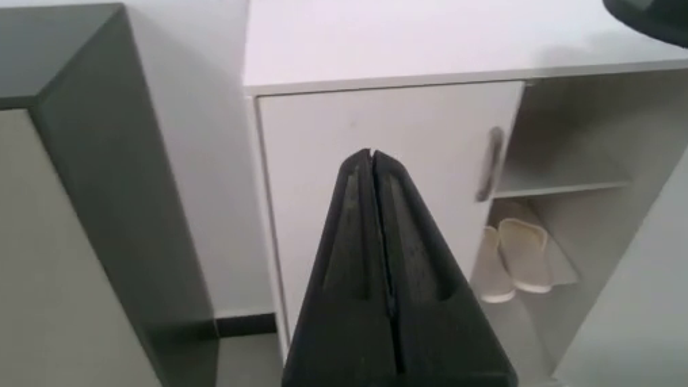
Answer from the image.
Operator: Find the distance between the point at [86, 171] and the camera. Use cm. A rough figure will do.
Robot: approximately 44 cm
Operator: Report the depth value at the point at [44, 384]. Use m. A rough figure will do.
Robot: approximately 0.60 m
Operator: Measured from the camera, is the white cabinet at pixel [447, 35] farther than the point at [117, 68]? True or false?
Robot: false
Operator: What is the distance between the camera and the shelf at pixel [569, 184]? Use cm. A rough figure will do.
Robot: approximately 59 cm
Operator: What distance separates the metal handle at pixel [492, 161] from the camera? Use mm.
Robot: approximately 458 mm
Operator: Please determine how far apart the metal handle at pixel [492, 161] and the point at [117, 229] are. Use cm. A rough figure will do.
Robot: approximately 43 cm
